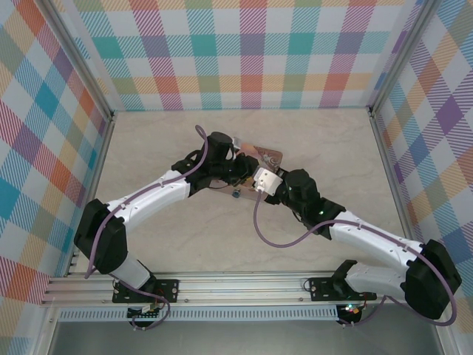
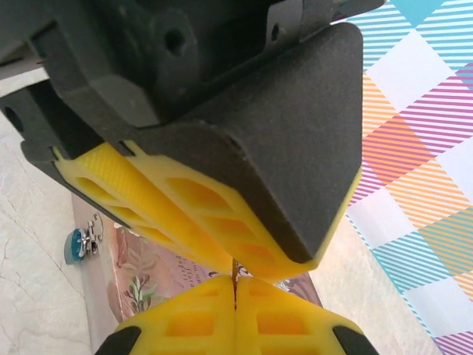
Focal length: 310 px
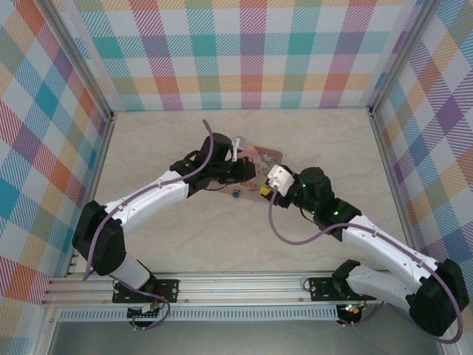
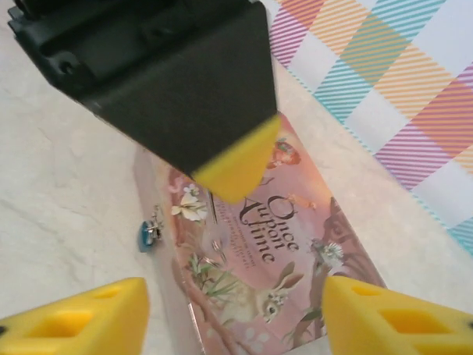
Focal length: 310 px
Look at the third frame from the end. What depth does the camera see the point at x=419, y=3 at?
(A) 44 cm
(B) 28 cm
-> A
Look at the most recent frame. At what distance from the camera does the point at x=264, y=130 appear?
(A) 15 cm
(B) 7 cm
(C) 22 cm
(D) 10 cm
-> D
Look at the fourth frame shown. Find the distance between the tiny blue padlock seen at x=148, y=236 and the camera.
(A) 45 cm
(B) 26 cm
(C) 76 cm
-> B
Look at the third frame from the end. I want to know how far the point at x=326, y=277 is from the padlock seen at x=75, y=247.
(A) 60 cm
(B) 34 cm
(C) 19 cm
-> B
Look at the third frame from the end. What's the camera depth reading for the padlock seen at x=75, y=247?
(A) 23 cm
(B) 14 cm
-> A
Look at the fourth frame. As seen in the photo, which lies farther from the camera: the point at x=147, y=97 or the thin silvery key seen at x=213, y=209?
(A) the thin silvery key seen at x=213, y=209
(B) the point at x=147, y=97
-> A
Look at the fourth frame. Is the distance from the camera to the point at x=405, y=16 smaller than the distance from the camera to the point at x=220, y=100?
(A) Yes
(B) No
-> B
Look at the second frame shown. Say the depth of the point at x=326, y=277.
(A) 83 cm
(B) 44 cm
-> B
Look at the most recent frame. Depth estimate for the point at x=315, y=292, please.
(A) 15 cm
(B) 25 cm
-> B
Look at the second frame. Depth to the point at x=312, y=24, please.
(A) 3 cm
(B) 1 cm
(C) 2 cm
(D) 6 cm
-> D
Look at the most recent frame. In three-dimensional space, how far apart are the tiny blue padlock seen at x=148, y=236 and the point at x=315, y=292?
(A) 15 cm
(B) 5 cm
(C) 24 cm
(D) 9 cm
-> A
